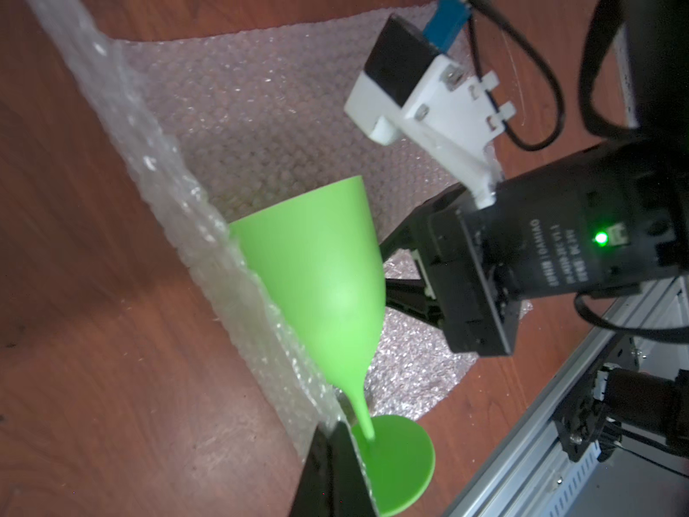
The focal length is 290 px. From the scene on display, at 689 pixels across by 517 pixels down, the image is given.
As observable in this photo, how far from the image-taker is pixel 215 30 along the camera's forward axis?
179 millimetres

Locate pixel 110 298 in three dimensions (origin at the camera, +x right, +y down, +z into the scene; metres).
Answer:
(-0.128, 0.021, 0.153)

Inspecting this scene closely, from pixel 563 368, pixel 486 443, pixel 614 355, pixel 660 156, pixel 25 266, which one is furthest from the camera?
pixel 614 355

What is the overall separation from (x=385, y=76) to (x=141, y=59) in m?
0.136

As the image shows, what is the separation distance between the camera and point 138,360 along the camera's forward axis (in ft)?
0.521

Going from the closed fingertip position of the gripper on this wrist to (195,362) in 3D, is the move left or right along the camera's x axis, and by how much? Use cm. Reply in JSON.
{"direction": "left", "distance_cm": 8.8}

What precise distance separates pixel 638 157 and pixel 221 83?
208 mm

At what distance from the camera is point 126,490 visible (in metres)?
0.156

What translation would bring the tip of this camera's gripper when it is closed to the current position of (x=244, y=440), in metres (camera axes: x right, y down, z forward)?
(-0.062, 0.059, 0.092)

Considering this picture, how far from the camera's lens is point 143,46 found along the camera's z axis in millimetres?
161

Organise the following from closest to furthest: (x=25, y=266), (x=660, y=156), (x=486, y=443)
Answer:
(x=660, y=156), (x=25, y=266), (x=486, y=443)

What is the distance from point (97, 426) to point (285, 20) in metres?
0.259

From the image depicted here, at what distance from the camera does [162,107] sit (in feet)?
0.542

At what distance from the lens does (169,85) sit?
6.56 inches

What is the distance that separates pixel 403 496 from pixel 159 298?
17.1 centimetres

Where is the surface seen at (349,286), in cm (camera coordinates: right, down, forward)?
(0.2, 1.3, 13.7)

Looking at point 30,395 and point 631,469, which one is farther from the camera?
point 631,469

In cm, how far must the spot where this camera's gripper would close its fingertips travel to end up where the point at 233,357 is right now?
11.2

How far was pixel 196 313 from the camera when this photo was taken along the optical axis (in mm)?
173

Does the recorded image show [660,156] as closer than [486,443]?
Yes

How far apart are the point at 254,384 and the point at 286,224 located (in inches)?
4.58

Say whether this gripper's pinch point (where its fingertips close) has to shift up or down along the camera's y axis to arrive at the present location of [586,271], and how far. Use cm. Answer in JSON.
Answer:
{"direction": "up", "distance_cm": 4.7}

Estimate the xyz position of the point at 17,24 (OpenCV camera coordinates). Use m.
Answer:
(-0.160, -0.107, 0.138)

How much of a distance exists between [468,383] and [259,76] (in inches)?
11.89

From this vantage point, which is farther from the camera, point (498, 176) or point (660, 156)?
point (498, 176)

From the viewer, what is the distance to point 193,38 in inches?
6.81

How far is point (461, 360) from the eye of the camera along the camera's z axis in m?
0.278
